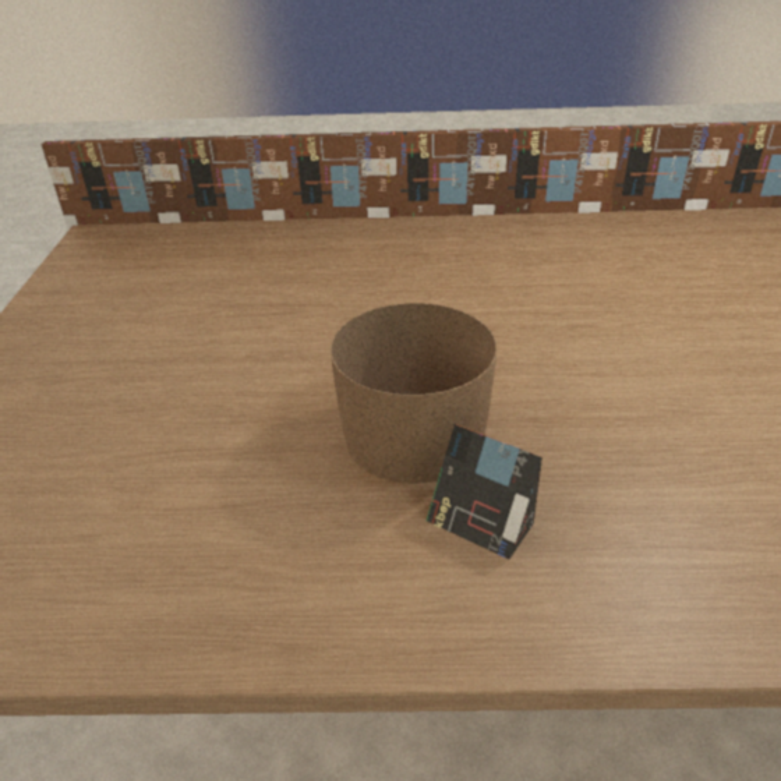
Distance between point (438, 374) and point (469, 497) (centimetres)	22.1 cm
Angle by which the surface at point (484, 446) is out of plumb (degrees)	31°
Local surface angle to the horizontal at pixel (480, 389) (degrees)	88°
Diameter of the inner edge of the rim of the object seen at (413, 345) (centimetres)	18.0 cm
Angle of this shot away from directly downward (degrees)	53°
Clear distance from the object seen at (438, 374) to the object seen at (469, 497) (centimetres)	1.0 cm
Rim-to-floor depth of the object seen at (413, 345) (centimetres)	12.8 cm
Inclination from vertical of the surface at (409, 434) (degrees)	3°
